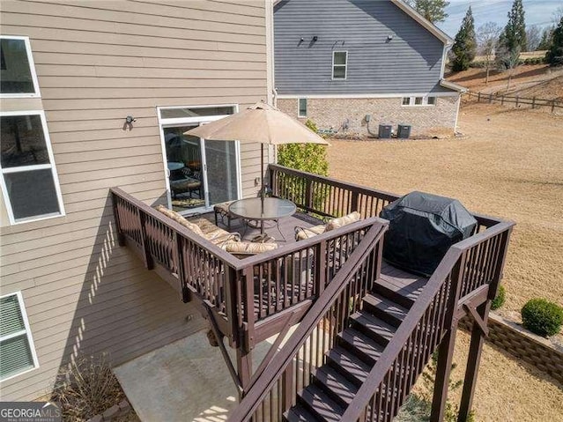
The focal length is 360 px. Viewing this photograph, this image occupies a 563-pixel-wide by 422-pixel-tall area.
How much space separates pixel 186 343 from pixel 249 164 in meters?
3.65

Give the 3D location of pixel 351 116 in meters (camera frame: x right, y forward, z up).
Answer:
(4.27, 21.92, 5.71)

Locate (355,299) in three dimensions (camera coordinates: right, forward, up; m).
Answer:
(0.95, 4.62, -1.14)

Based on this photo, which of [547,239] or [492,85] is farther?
[492,85]

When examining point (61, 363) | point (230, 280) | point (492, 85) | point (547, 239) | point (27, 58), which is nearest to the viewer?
point (230, 280)

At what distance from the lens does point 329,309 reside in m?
4.14

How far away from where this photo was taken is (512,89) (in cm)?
3285

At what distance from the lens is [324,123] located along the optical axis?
22.1 metres

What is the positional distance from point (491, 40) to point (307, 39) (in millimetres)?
34465

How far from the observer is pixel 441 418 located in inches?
184

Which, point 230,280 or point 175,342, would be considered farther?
point 175,342

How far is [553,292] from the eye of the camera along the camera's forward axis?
7.09 metres

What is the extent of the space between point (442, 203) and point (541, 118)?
26948 mm

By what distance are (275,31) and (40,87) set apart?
1772 centimetres

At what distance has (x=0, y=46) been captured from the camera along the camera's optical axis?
4.38m

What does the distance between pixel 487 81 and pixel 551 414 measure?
41468 mm

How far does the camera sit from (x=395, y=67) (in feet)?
67.0

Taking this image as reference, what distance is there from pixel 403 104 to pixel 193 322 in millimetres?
18791

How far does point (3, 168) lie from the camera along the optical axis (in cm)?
465

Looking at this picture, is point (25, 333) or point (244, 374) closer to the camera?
point (244, 374)

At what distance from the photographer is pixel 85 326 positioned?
5808 mm

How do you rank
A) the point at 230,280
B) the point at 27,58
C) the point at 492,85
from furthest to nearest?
1. the point at 492,85
2. the point at 27,58
3. the point at 230,280

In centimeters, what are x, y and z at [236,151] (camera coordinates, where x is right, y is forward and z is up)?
(-86, 688, 112)
